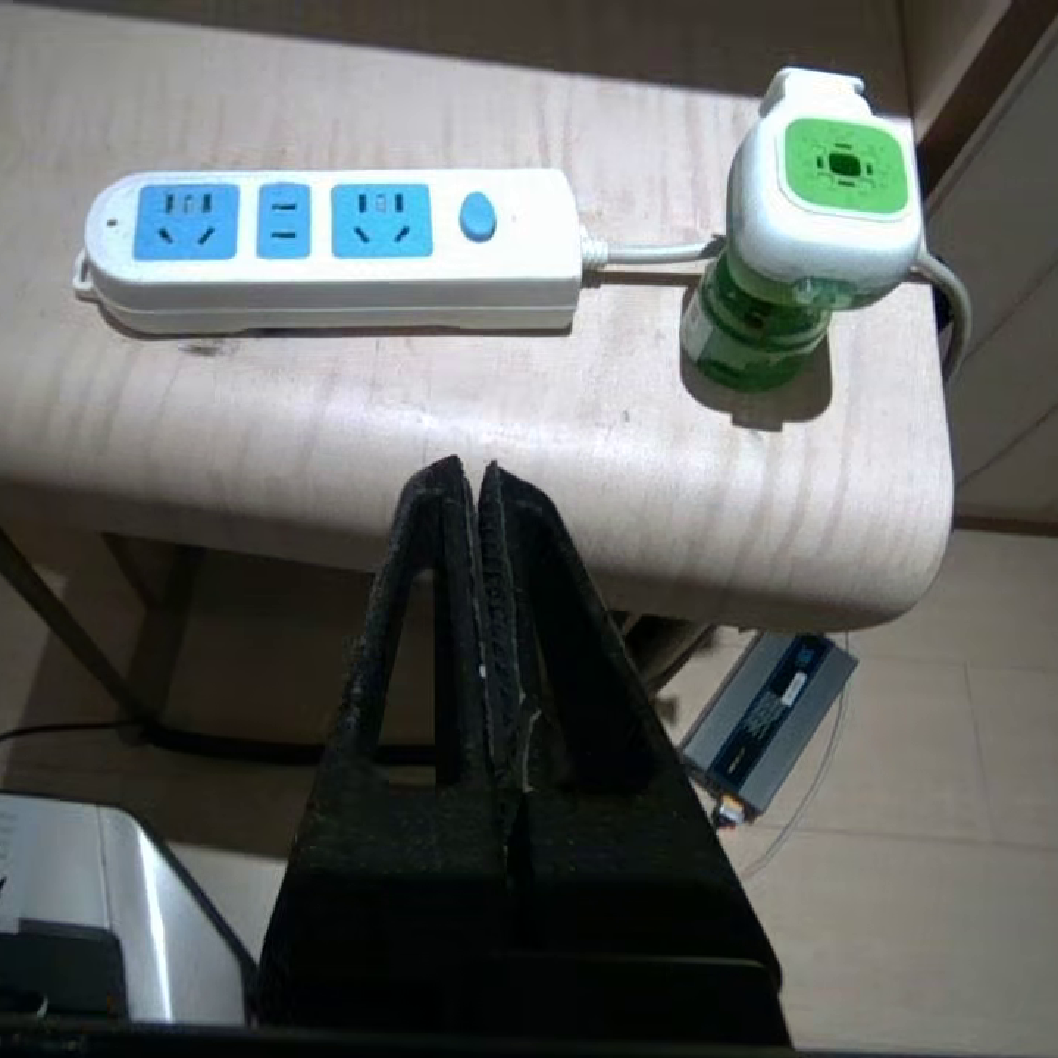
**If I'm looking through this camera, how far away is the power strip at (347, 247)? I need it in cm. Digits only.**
32.6

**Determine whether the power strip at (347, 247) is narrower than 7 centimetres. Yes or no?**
yes

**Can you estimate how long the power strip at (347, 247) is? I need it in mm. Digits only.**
173

